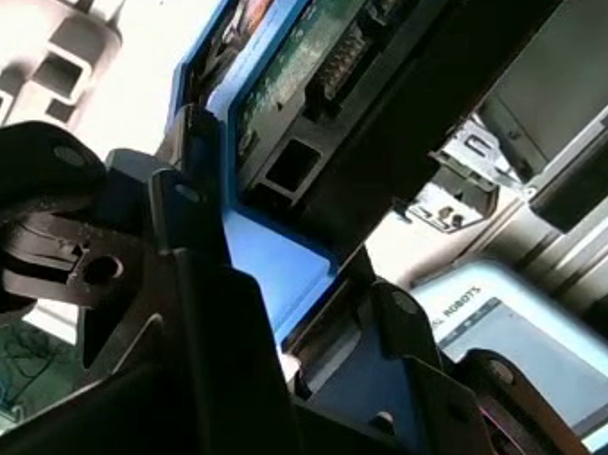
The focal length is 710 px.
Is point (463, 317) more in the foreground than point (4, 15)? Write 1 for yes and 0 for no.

0

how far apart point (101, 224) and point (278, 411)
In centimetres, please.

4.5 centimetres

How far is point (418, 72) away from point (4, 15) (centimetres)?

37.2 centimetres

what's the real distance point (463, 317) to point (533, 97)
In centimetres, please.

19.5 centimetres

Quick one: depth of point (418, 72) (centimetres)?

12.1 centimetres

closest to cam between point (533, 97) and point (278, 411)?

point (278, 411)

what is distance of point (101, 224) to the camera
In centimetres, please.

10.8 centimetres

